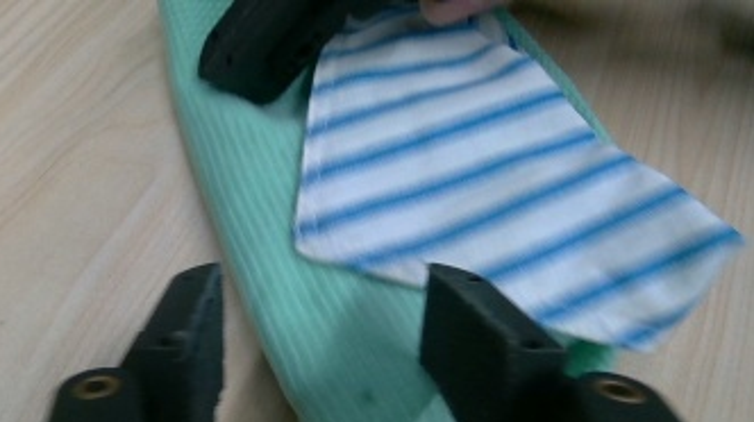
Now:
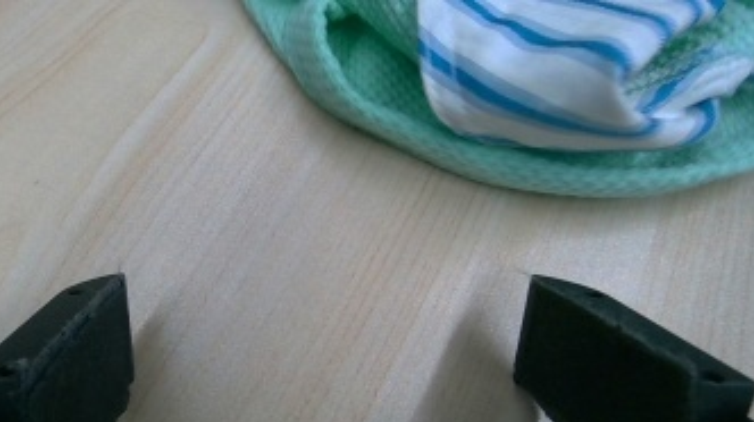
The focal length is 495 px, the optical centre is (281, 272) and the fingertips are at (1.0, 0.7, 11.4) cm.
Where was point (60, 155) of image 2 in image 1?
[23, 295]
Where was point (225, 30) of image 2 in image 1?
[172, 172]
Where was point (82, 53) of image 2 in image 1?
[42, 192]
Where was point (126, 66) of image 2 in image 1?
[82, 206]
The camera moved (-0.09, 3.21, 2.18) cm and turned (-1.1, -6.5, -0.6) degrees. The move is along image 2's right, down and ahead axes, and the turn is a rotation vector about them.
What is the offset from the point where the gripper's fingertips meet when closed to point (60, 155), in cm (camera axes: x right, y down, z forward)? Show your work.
Match in image 1: (23, 295)
Lens distortion: small
Corrected for the turn = (23, 295) rotated by (1.1, 6.5, 0.6) degrees = (91, 282)
Shift in y = 282 − 155 = 127 px
Pixels from centre = 282 − 272 = 10 px
Depth = (focal length × move down − pixels from centre × move ahead) ÷ shift = (495 × 3.21 − 10 × 2.18) ÷ 127 = (1588.95 − 21.8) ÷ 127 = 1567.15 ÷ 127 = 12.3 cm
Right of the camera = (x − centre x) × depth ÷ focal length = (60 − 281) × 12.3 ÷ 495 = -5.5 cm
Down from the camera = (y − centre y) × depth ÷ focal length = (155 − 272) × 12.3 ÷ 495 = -2.9 cm
Offset = (right, down, depth) − fingertips = (-5.5, -2.9, 12.3) − (1.0, 0.7, 11.4) = (-6.5, -3.6, 0.9) cm
Would the fingertips close on that exact spot? no
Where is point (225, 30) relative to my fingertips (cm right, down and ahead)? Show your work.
Match in image 1: (172, 172)
Lens distortion: small
Corrected for the turn = (172, 172) rotated by (1.1, 6.5, 0.6) degrees = (230, 163)
Shift in y = 163 − 30 = 133 px
Pixels from centre = 163 − 272 = -109 px
Depth = (focal length × move down − pixels from centre × move ahead) ÷ shift = (495 × 3.21 − (-109) × 2.18) ÷ 133 = (1588.95 − (-237.62)) ÷ 133 = 1826.57 ÷ 133 = 13.7 cm
Right of the camera = (x − centre x) × depth ÷ focal length = (225 − 281) × 13.7 ÷ 495 = -1.5 cm
Down from the camera = (y − centre y) × depth ÷ focal length = (30 − 272) × 13.7 ÷ 495 = -6.7 cm
Offset = (right, down, depth) − fingertips = (-1.5, -6.7, 13.7) − (1.0, 0.7, 11.4) = (-2.5, -7.4, 2.3) cm
Would the fingertips close on that exact spot? no
